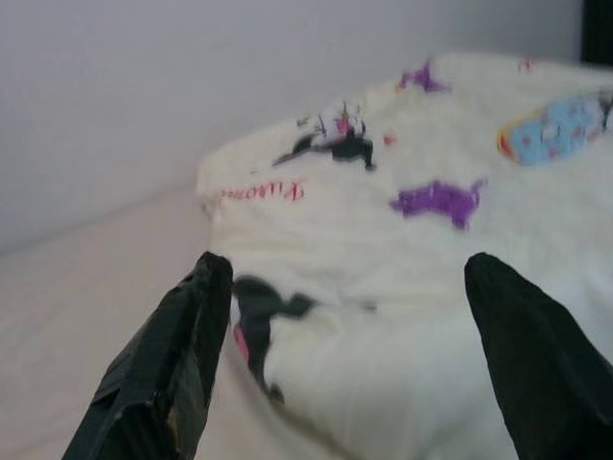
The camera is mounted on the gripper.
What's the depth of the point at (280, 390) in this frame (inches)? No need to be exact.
13 inches
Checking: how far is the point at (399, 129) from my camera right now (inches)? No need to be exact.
27 inches
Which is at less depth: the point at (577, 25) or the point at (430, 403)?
The point at (430, 403)
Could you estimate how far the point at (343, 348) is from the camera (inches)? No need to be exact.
13 inches
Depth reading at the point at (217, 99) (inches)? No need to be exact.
34 inches
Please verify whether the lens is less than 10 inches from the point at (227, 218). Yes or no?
No
